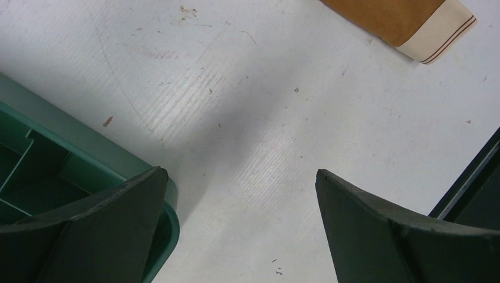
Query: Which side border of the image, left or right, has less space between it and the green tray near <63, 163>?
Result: left
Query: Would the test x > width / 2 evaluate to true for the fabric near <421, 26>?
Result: yes
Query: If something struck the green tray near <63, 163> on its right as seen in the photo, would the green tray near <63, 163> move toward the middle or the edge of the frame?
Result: the edge
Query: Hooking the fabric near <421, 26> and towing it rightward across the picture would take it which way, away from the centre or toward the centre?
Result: away from the centre
